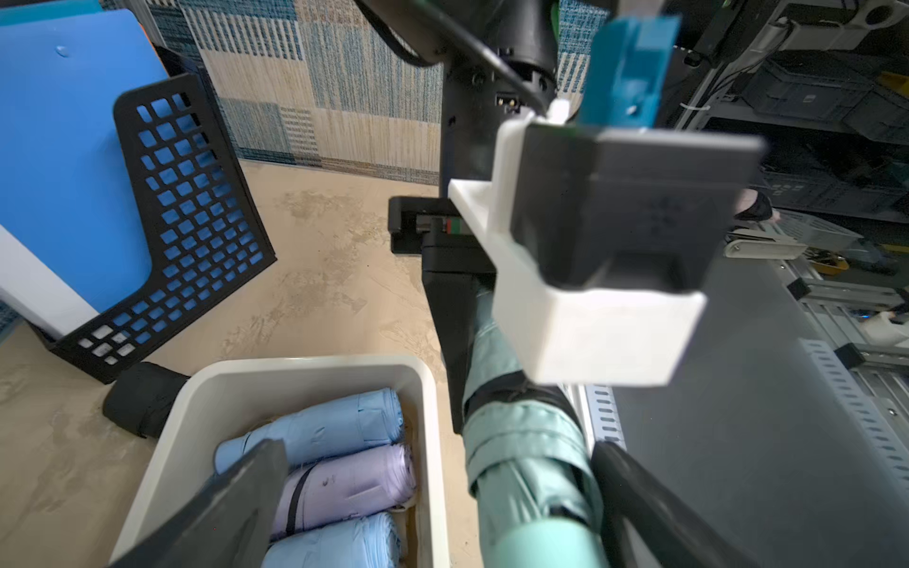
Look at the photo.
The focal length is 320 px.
Input: Compared with the jaws, is the storage box at (235, 395) on the left or the right?
A. left
B. right
Output: A. left
Input: In the approach direction, what's the distance between the fingertips and the storage box at (235, 395)?
A. 47 mm
B. 150 mm
C. 268 mm
D. 83 mm
Output: B. 150 mm
